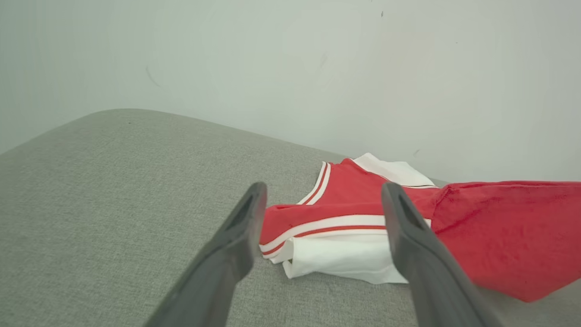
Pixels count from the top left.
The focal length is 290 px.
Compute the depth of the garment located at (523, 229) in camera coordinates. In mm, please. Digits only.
231
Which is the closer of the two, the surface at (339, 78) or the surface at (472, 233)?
surface at (472, 233)
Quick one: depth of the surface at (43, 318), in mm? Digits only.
184
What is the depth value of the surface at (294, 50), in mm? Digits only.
541
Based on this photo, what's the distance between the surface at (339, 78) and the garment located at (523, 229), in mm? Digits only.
414
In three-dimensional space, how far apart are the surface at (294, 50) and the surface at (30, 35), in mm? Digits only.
486
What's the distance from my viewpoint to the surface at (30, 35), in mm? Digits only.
549
